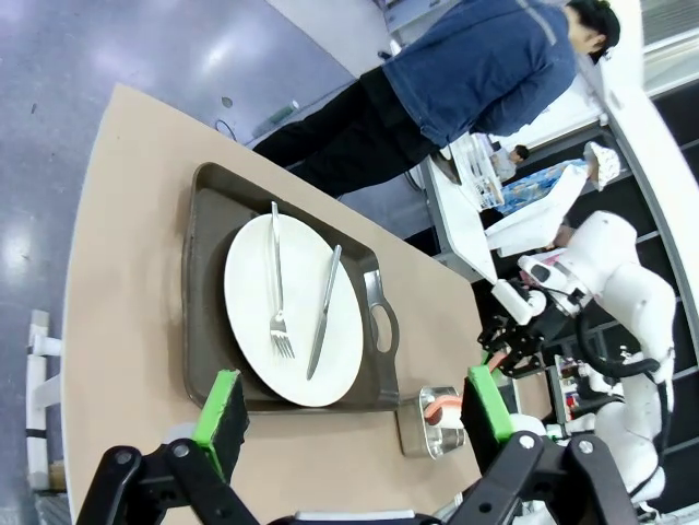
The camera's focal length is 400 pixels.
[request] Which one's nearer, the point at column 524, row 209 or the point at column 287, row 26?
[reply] The point at column 524, row 209
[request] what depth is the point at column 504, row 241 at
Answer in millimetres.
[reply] Around 1923 mm
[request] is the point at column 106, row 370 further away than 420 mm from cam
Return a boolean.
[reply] False
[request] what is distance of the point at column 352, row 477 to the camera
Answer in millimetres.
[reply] Around 494 mm
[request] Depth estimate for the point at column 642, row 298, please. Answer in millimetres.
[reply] Around 475 mm
